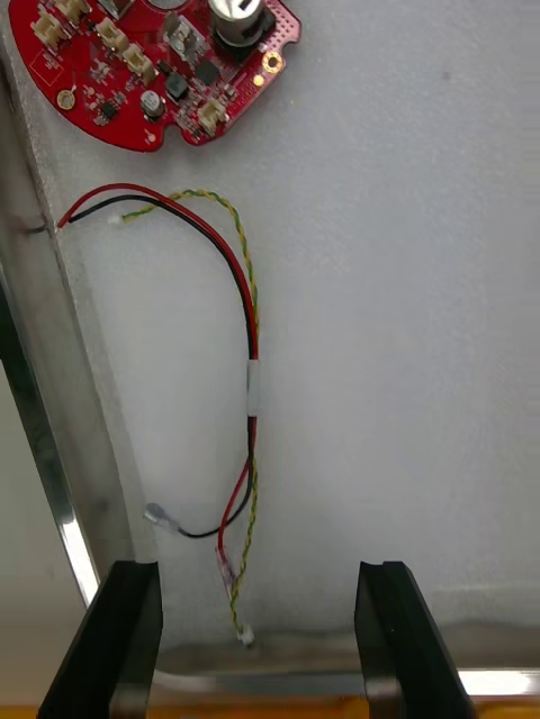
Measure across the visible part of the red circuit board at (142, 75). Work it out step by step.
Real size ≈ 8.1 cm
Edge pixels: (32, 75), (277, 75)
Size in the image = 277 − 32 = 245 px
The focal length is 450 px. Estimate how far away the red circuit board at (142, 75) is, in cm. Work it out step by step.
Depth = focal length × real size / size in the image = 450 × 8.1 / 245 = 14.9 cm
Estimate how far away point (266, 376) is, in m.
0.177
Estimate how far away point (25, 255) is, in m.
0.163
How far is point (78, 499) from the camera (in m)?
0.177
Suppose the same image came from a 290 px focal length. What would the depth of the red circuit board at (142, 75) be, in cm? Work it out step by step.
Depth = focal length × real size / size in the image = 290 × 8.1 / 245 = 9.6 cm
